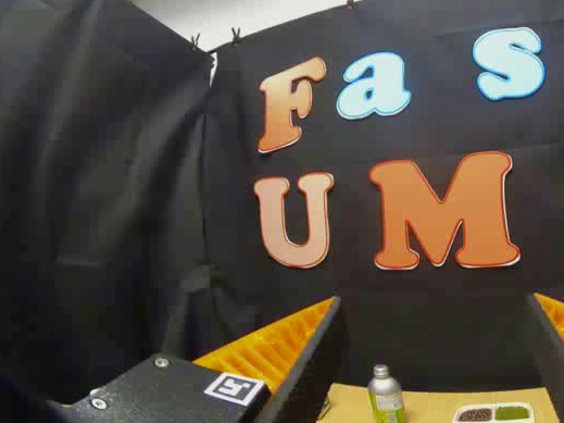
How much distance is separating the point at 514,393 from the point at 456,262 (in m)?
0.422

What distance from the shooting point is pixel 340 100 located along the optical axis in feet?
3.447

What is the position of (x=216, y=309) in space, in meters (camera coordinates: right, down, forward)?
(-0.276, 0.415, 1.302)

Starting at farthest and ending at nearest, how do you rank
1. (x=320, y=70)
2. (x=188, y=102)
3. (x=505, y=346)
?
(x=188, y=102) → (x=320, y=70) → (x=505, y=346)

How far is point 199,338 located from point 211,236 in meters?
0.442

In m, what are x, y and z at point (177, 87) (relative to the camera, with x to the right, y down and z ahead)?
(-0.483, -0.543, 1.392)

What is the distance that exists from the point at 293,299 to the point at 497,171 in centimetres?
73.6

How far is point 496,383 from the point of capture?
2.244ft

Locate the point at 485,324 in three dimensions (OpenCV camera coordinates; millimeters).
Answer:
(444, 332, 716)

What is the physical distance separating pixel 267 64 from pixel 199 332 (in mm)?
1172

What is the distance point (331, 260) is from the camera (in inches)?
39.36

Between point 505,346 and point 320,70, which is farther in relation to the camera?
point 320,70

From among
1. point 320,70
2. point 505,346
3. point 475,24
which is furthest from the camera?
point 320,70

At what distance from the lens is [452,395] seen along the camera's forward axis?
71.8cm

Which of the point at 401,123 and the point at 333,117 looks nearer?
the point at 401,123

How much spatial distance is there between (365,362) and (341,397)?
155 millimetres

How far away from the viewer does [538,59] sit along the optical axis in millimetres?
668

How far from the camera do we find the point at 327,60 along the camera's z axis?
1.119 m

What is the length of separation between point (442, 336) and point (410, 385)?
20.4 centimetres

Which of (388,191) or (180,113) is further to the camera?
(180,113)

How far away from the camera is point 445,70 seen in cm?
83.9

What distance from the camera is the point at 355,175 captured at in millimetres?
975

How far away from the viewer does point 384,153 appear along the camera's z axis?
0.926m
